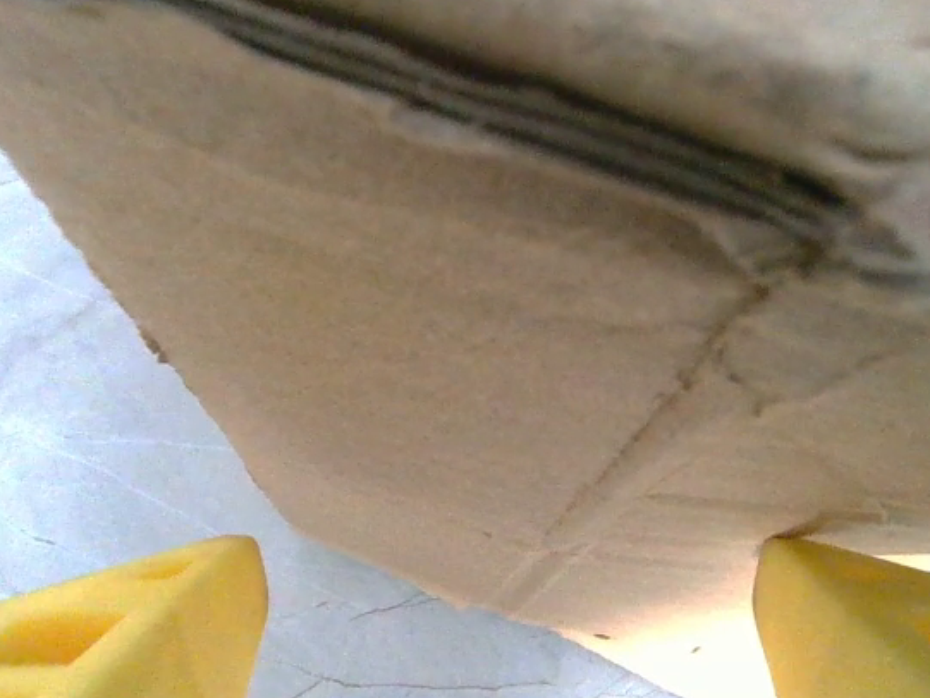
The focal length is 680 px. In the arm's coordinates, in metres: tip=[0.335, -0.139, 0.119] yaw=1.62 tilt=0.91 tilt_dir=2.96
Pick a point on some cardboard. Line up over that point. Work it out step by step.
Cardboard: pixel (547, 365)
Going straight down, the gripper lands at: (425, 595)
Offset right in the picture ~ -0.007 m (measured in the arm's xy plane; from this camera angle, the point appears right of the landing spot)
Offset up in the picture ~ 0.016 m
Picture right, in the arm's axes = (cos(yaw), sin(yaw)) = (cos(1.62), sin(1.62)) = (-0.049, 0.999)
Picture up, in the arm's axes = (-sin(yaw), cos(yaw)) = (-0.999, -0.049)
Move = offset right * picture right + offset up * picture up = -0.007 * (-0.049, 0.999) + 0.016 * (-0.999, -0.049) = (-0.016, -0.008) m
New position = tip + move = (0.335, -0.139) + (-0.016, -0.008) = (0.319, -0.147) m
Length of the move = sqrt((-0.016)**2 + (-0.008)**2) = 0.018 m
Lined up to begin with (within 0.02 m)? 0.018 < 0.02, so yes
